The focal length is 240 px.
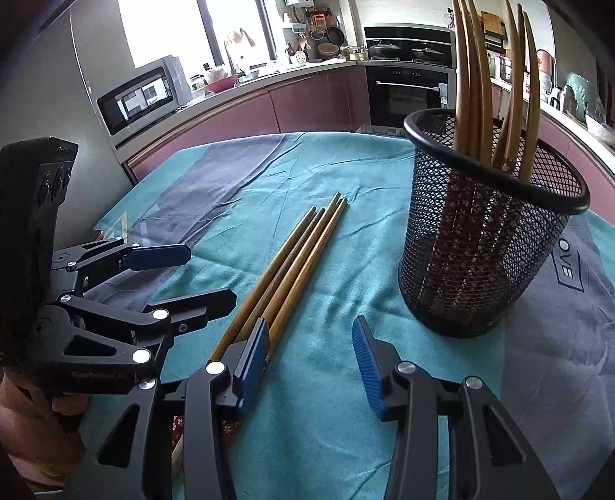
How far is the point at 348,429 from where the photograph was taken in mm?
90

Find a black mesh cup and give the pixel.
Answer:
(484, 250)

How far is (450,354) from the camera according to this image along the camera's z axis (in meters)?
0.10

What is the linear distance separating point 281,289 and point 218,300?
0.132 ft

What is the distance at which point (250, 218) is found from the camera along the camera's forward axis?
203 millimetres

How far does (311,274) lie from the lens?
153mm

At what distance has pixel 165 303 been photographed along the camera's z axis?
9.7 cm

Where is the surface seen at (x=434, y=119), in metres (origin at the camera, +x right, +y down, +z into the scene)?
(0.061, -0.072, 0.087)

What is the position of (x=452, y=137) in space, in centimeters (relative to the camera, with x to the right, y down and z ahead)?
(7.4, -6.6, 9.1)

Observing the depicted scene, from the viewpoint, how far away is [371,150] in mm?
240

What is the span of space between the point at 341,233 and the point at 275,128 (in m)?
1.02

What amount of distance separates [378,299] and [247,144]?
30.0cm

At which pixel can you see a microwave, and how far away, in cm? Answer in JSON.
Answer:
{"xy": [138, 100], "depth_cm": 49.5}

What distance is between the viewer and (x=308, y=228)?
0.18 m

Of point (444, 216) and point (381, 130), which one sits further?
point (381, 130)

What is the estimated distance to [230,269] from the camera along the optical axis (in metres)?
0.17

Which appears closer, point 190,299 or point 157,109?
point 190,299

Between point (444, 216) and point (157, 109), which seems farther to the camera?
point (157, 109)

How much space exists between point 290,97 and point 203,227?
1.12 metres
